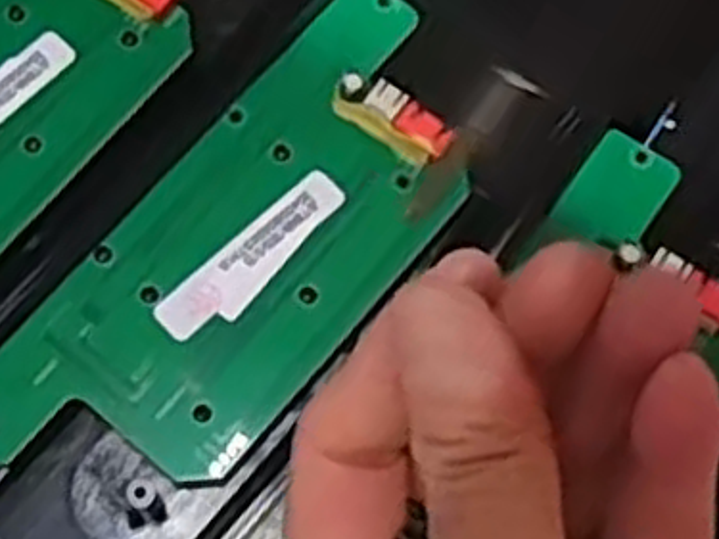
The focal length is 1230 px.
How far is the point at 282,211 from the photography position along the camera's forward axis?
0.897 feet

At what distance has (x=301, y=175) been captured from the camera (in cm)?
27.7

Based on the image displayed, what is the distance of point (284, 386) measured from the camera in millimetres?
263

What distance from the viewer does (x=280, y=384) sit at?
262mm

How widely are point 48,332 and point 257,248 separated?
4.9cm

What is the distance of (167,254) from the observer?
10.62 inches

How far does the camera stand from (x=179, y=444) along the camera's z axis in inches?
10.11

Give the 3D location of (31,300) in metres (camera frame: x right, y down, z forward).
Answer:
(-0.073, 0.007, 0.268)

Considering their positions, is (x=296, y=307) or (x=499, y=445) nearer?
(x=499, y=445)

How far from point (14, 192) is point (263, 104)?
6.0 cm

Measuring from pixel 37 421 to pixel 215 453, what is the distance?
0.126 ft

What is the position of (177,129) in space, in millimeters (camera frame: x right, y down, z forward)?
(-42, -33, 283)

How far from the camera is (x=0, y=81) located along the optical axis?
0.279 meters

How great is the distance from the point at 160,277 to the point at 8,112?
0.054m

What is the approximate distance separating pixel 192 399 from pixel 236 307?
2.2cm

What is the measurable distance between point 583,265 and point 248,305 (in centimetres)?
10.8

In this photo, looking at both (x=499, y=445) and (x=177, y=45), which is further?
(x=177, y=45)

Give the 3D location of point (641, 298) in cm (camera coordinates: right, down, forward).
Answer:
(3.8, 0.4, 17.2)

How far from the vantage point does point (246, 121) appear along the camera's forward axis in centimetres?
28.0

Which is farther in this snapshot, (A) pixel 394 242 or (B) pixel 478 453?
(A) pixel 394 242

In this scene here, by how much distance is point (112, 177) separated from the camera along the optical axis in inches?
10.99

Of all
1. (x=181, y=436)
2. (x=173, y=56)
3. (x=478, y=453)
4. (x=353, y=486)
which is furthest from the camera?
(x=173, y=56)

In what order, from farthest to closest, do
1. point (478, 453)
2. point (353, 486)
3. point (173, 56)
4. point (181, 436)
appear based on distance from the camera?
1. point (173, 56)
2. point (181, 436)
3. point (353, 486)
4. point (478, 453)
